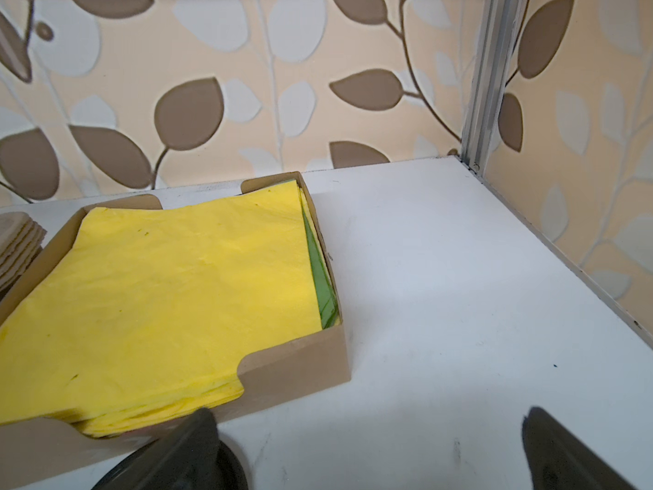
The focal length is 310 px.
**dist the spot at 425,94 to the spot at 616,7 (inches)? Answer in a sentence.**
The distance of the spot at 425,94 from the spot at 616,7 is about 9.3 in.

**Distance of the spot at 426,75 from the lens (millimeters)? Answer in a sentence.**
The distance between the lens and the spot at 426,75 is 448 mm.

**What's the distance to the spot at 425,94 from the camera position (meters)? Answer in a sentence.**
From the viewpoint of this photo, the spot at 425,94 is 0.463 m away.

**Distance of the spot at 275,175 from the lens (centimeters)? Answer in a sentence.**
The spot at 275,175 has a depth from the camera of 33.8 cm.

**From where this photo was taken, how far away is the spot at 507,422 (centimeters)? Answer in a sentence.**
The spot at 507,422 appears at a camera distance of 17.8 cm.

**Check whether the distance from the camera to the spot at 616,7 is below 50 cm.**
yep

